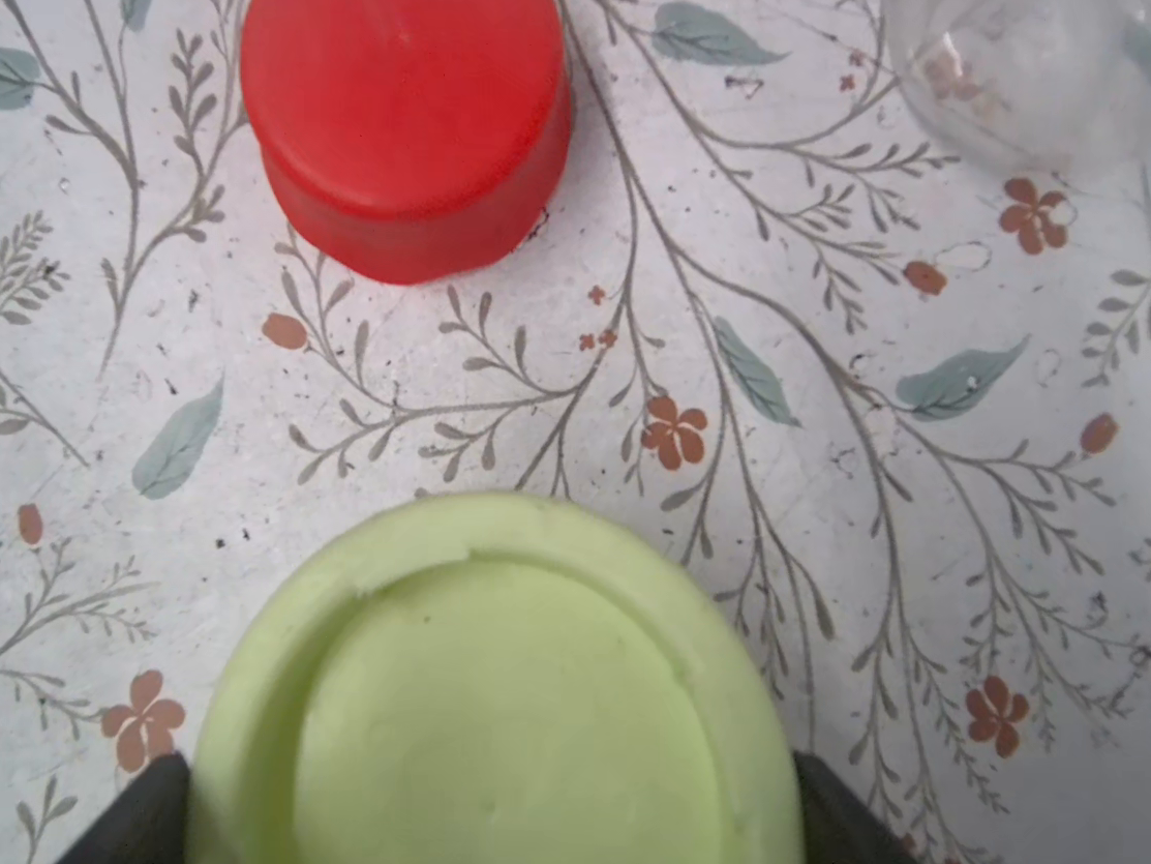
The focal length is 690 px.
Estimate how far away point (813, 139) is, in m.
0.17
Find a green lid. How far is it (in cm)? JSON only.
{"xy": [497, 786], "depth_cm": 8.7}
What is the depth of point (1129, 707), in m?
0.15
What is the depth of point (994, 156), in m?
0.16
